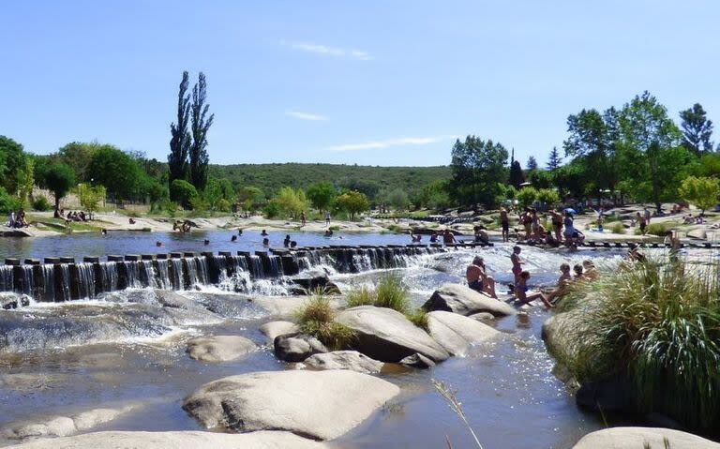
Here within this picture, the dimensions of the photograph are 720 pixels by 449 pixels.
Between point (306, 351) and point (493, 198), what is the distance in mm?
68996

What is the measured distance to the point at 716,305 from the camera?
6062 millimetres

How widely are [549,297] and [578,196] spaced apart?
193 feet

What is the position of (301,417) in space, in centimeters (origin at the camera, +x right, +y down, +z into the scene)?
(-55, 181, 578)

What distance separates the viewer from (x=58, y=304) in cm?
1378

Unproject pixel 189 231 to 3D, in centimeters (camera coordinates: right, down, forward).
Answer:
(-1199, 53, 4338)

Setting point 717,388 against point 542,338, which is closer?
point 717,388

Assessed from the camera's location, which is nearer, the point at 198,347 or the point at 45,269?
the point at 198,347

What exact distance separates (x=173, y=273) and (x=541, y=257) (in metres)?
14.1

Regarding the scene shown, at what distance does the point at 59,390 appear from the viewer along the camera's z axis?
7230mm

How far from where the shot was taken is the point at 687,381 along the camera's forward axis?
5.66 m

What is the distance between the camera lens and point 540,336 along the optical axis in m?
11.2

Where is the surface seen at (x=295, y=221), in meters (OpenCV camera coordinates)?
(-6.07, -0.27, 58.22)

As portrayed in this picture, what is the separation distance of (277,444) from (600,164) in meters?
65.1

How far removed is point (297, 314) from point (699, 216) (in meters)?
38.1

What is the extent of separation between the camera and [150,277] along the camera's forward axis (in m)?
16.0

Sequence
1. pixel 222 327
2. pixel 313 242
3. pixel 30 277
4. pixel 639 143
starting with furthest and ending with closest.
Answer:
pixel 639 143 → pixel 313 242 → pixel 30 277 → pixel 222 327

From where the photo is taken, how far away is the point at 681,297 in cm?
618

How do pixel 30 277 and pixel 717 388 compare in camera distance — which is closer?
pixel 717 388

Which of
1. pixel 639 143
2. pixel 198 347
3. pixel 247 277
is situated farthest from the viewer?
pixel 639 143

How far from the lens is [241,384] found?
6.37 m

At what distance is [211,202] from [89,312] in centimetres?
5421

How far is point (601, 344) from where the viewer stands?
6.54 m
